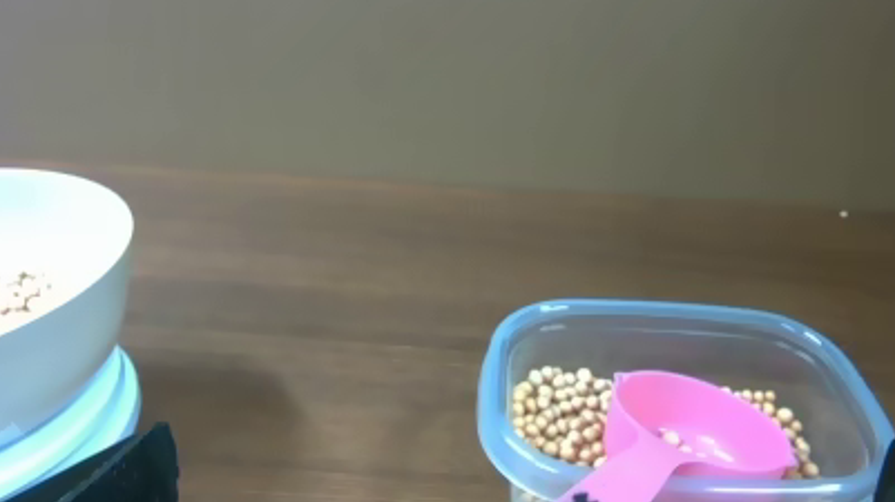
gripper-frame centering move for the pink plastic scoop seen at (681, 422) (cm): 6.7 right / 14.9 down
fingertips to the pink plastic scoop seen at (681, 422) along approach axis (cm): 18.0
